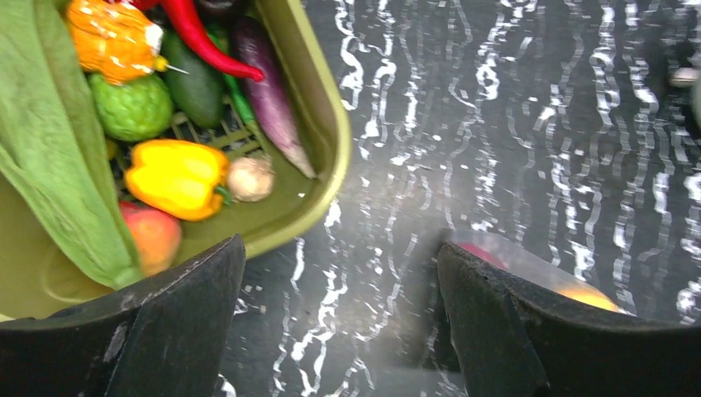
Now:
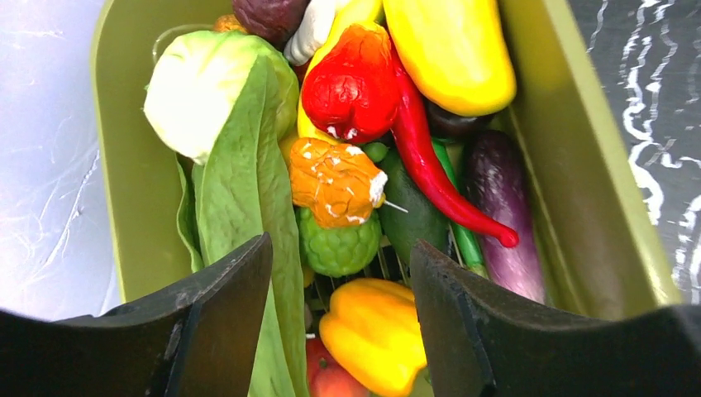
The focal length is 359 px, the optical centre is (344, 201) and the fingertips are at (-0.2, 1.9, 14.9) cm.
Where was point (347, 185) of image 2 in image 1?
[127, 36]
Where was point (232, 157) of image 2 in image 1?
[5, 7]
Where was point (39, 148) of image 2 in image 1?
out of view
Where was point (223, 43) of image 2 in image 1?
out of view
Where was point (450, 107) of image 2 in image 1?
out of view
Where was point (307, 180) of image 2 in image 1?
[90, 39]
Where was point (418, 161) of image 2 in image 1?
[188, 27]
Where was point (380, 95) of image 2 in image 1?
out of view
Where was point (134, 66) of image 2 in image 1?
out of view
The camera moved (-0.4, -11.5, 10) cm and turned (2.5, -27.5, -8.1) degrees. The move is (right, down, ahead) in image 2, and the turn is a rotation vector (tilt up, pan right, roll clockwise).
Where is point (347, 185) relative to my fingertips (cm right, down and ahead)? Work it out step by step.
Match in image 1: (127, 36)
Lens distortion: small
Without the rotation = (127, 36) rotated by (-2.5, 27.5, 8.1) degrees = (342, 61)
Parallax in y = 61 − 185 = -124 px
Pixels from centre = 61 − 201 = -140 px
Depth = (focal length × move down − pixels from centre × move ahead) ÷ parallax = (359 × (-11.5) − (-140) × 10) ÷ (-124) = (-4128.5 − (-1400)) ÷ (-124) = -2728.5 ÷ (-124) = 22.0 cm
Right of the camera = (x − centre x) × depth ÷ focal length = (347 − 344) × 22.0 ÷ 359 = 0.2 cm
Down from the camera = (y − centre y) × depth ÷ focal length = (185 − 201) × 22.0 ÷ 359 = -1.0 cm
Offset = (right, down, depth) − fingertips = (0.2, -1.0, 22.0) − (-0.2, 1.9, 14.9) = (0.4, -2.9, 7.1) cm
Would closing now pinch that exact spot? no
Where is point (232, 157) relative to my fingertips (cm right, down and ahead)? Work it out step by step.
Match in image 1: (5, 7)
Lens distortion: small
Without the rotation = (5, 7) rotated by (-2.5, 27.5, 8.1) degrees = (265, 45)
Parallax in y = 45 − 157 = -112 px
Pixels from centre = 45 − 201 = -156 px
Depth = (focal length × move down − pixels from centre × move ahead) ÷ parallax = (359 × (-11.5) − (-156) × 10) ÷ (-112) = (-4128.5 − (-1560)) ÷ (-112) = -2568.5 ÷ (-112) = 22.9 cm
Right of the camera = (x − centre x) × depth ÷ focal length = (232 − 344) × 22.9 ÷ 359 = -7.1 cm
Down from the camera = (y − centre y) × depth ÷ focal length = (157 − 201) × 22.9 ÷ 359 = -2.8 cm
Offset = (right, down, depth) − fingertips = (-7.1, -2.8, 22.9) − (-0.2, 1.9, 14.9) = (-6.9, -4.7, 8.0) cm
Would closing now pinch that exact spot? no
